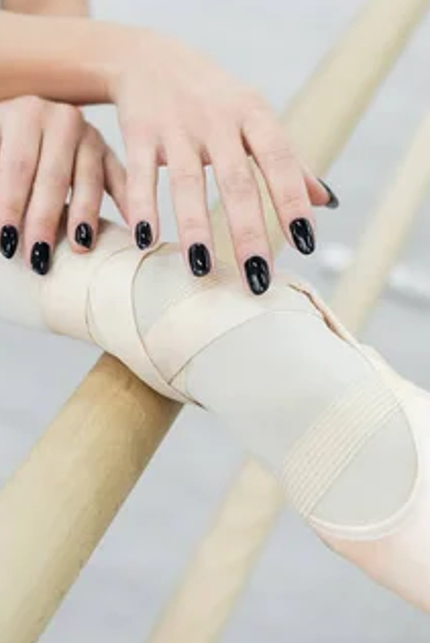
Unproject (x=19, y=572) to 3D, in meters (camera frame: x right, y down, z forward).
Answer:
(-0.05, 0.06, 0.32)

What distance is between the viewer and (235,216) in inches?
17.4

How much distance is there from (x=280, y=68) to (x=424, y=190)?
1191 mm

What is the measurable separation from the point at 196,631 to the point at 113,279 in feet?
1.50

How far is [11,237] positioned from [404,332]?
4.41ft

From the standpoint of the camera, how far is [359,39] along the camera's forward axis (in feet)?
2.10

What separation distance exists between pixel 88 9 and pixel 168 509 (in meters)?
0.82

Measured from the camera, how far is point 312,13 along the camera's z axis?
2550mm

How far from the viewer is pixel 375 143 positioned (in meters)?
2.15

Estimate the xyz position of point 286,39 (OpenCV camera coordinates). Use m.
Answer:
(0.14, -0.55, 2.43)

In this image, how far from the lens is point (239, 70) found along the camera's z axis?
2274mm

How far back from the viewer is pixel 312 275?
1811 millimetres

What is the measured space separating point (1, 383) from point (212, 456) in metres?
0.28

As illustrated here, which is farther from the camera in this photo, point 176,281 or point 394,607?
point 394,607

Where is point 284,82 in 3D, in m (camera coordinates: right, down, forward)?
(0.12, -0.43, 2.27)

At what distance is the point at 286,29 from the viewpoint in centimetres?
247

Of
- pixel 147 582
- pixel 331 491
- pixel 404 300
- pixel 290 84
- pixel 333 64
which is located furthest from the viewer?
pixel 290 84

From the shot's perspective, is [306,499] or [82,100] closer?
[306,499]

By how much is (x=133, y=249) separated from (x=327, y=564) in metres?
1.00

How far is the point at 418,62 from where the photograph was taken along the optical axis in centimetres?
245

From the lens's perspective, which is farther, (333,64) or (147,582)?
(147,582)

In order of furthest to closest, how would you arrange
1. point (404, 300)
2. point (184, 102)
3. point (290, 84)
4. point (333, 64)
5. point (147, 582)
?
1. point (290, 84)
2. point (404, 300)
3. point (147, 582)
4. point (333, 64)
5. point (184, 102)

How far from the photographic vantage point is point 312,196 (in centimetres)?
48
